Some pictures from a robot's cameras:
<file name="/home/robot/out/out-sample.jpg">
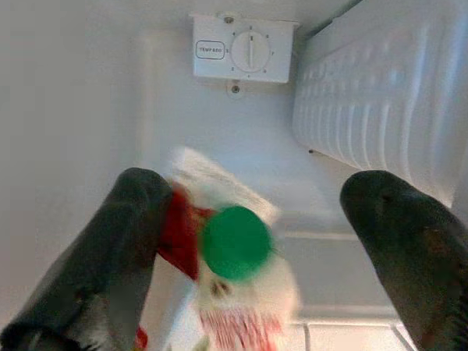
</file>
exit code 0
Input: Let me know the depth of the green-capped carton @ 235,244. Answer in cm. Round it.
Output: 10 cm.
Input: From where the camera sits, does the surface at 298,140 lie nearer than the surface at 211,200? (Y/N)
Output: N.
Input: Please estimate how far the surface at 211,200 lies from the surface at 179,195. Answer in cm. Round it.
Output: 1 cm.
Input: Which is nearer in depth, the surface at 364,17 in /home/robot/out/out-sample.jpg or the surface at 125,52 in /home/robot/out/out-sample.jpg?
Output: The surface at 364,17 in /home/robot/out/out-sample.jpg.
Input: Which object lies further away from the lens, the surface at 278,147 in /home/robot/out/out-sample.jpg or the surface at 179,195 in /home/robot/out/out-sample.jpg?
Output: The surface at 278,147 in /home/robot/out/out-sample.jpg.
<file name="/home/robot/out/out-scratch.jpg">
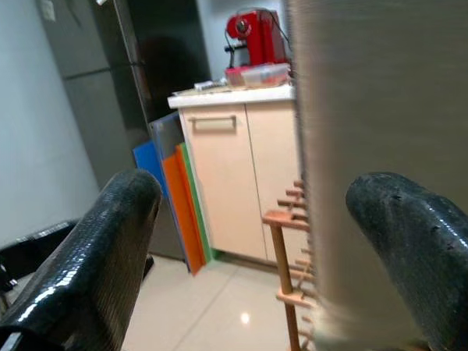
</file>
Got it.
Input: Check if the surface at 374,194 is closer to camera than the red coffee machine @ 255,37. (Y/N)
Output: Y.
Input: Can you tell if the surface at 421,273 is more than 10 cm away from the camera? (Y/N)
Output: N.
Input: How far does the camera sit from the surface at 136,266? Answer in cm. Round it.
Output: 8 cm.
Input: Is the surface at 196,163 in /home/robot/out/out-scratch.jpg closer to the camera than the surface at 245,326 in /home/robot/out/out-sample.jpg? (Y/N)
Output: N.
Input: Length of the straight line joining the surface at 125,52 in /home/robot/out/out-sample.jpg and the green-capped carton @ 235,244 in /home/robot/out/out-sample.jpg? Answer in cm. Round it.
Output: 25 cm.
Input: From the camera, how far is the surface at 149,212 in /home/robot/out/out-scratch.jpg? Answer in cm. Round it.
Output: 9 cm.
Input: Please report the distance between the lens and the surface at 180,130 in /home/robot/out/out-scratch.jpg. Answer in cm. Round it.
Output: 128 cm.
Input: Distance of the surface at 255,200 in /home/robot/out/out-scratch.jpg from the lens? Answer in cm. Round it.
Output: 120 cm.
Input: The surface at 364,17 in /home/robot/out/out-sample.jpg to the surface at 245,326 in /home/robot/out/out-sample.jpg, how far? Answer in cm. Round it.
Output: 17 cm.
